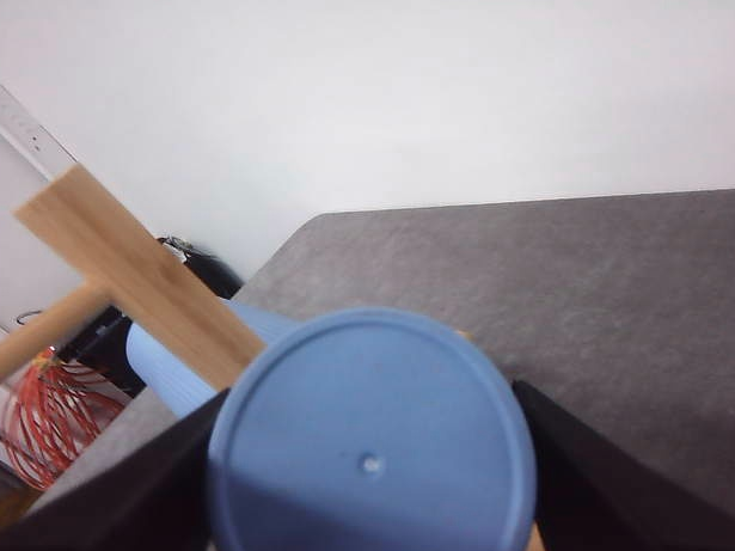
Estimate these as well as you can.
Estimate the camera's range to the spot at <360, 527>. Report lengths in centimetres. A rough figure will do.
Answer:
The camera is 9 cm from the spot at <360, 527>.
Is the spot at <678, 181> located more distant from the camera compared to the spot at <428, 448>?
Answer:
yep
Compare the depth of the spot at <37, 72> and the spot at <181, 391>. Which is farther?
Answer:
The spot at <37, 72>, by depth.
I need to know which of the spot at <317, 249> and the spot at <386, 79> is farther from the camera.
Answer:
The spot at <317, 249>, it's more distant.
